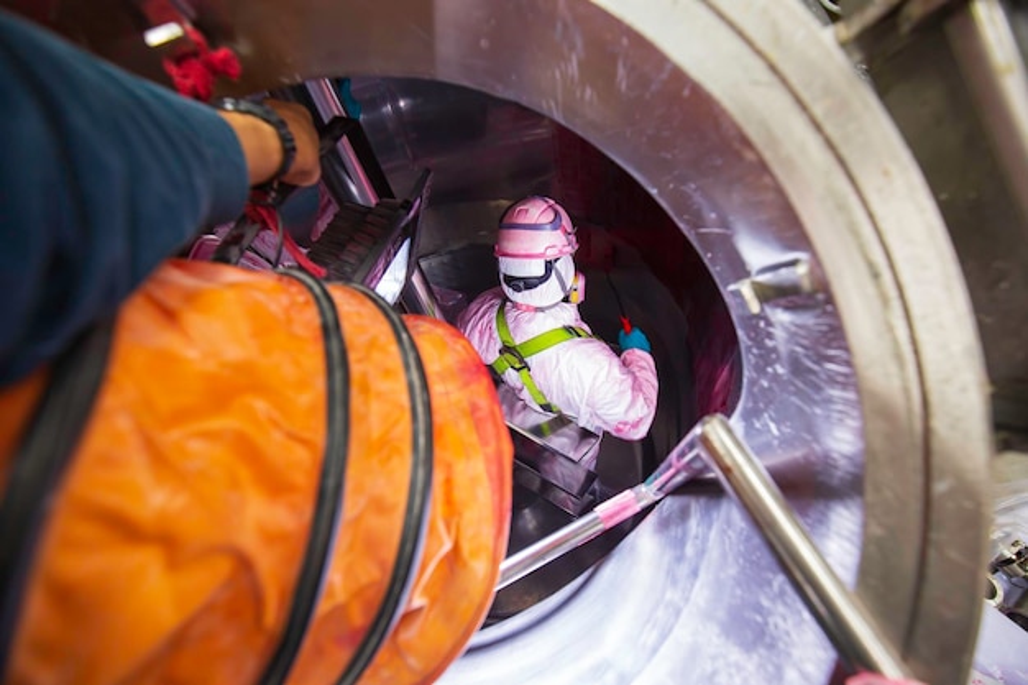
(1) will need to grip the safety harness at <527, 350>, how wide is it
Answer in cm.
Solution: 35.2cm
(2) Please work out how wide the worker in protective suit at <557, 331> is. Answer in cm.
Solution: 41.1cm
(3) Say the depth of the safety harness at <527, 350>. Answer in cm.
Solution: 166.7cm
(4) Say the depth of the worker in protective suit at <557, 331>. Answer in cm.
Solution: 165.0cm
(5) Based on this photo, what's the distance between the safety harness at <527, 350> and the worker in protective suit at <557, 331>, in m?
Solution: 0.099m
